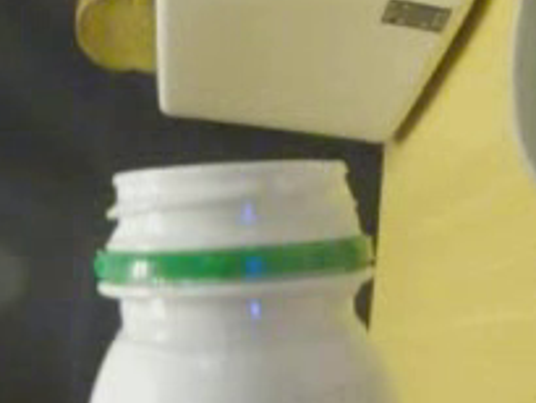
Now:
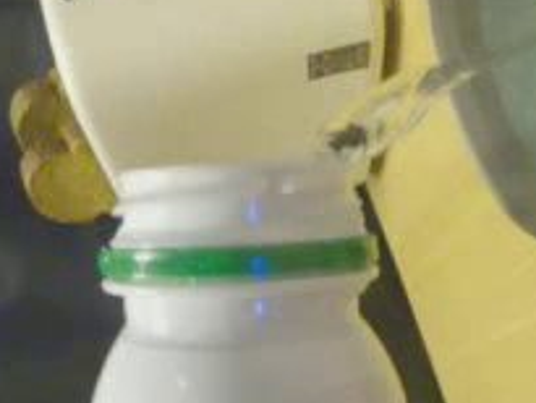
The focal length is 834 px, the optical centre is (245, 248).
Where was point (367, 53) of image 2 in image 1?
[446, 19]
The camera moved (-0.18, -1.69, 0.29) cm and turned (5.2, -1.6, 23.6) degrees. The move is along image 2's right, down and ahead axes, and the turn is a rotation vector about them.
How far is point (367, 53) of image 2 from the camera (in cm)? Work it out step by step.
In image 1: (446, 19)
Lens distortion: too large to triangulate
Depth by eye ≈ 39.4 cm
